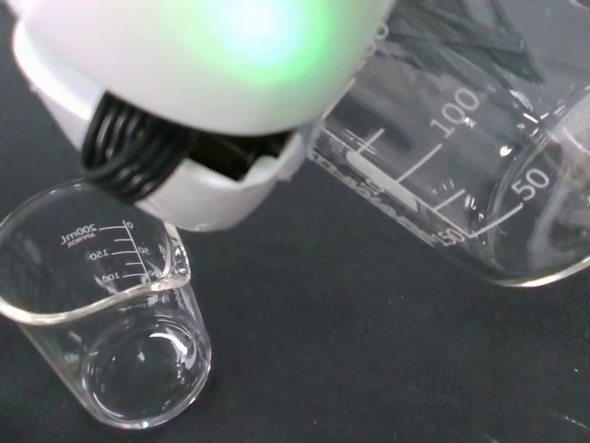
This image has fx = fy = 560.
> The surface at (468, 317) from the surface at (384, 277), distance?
The distance is about 0.046m.
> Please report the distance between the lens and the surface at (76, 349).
Roughly 0.261m from the viewpoint.
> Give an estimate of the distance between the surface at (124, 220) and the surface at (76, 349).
Roughly 0.069m in a straight line.
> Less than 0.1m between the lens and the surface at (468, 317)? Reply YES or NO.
NO.
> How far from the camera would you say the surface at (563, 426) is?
0.243m.
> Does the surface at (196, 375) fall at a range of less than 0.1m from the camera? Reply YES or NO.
NO.
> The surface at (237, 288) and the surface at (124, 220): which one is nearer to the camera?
It looks like the surface at (124, 220) is nearer.
